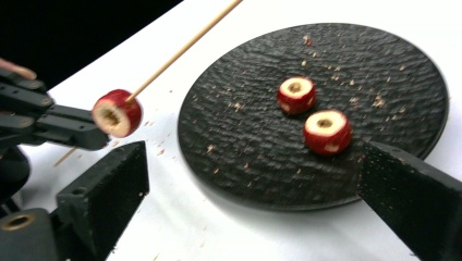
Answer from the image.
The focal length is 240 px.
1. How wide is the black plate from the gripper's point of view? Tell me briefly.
Just about 7.7 inches.
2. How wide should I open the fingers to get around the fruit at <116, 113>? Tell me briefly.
Close to 1.0 inches.
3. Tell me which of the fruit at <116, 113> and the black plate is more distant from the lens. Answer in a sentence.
The black plate is the farther one.
